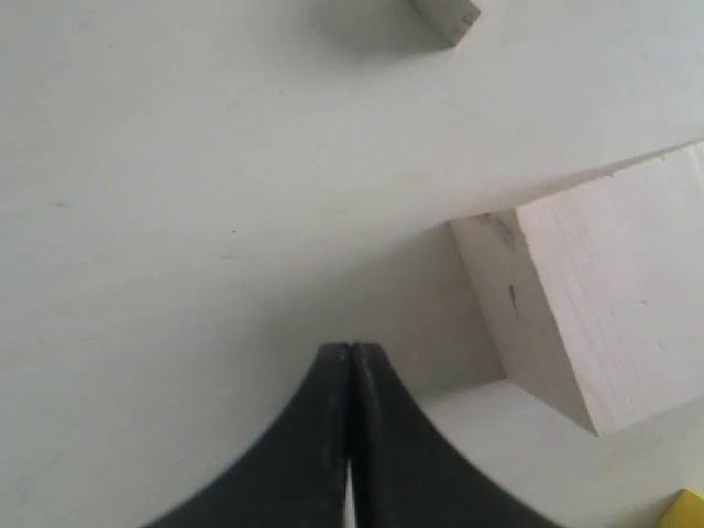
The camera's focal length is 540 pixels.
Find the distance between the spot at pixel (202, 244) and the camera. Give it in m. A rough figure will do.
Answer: 0.24 m from the camera.
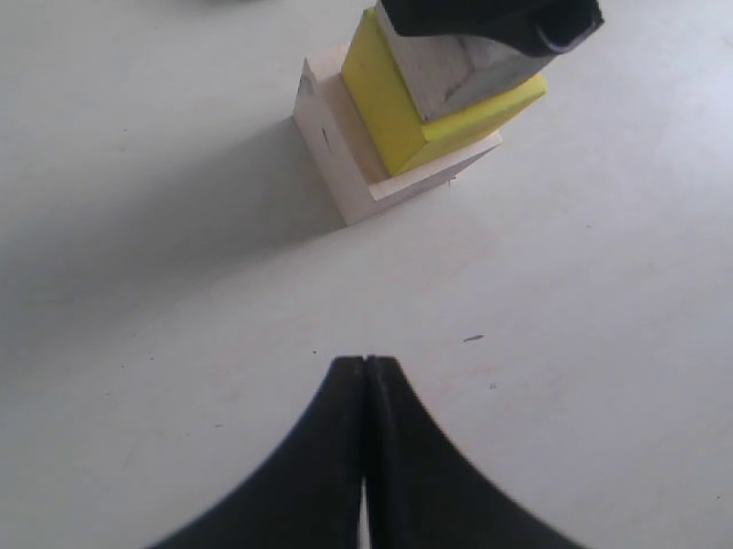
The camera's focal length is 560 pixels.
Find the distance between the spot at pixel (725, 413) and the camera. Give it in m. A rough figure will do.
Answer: 0.39 m from the camera.
